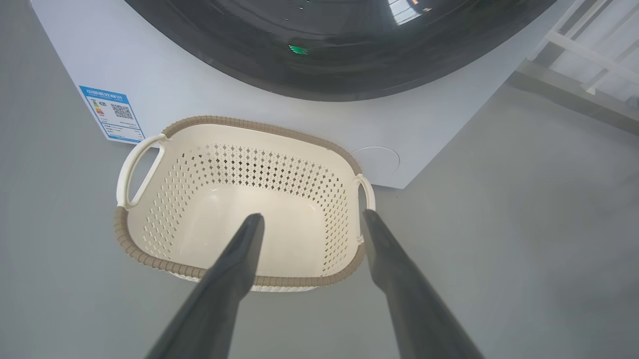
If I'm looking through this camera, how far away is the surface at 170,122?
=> 37.4 cm
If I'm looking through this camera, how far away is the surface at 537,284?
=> 46.9 cm
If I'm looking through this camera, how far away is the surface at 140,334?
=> 28.7 cm
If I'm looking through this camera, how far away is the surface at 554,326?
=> 41.7 cm
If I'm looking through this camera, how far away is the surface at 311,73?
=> 26.5 cm
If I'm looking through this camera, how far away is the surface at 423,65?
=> 24.9 cm
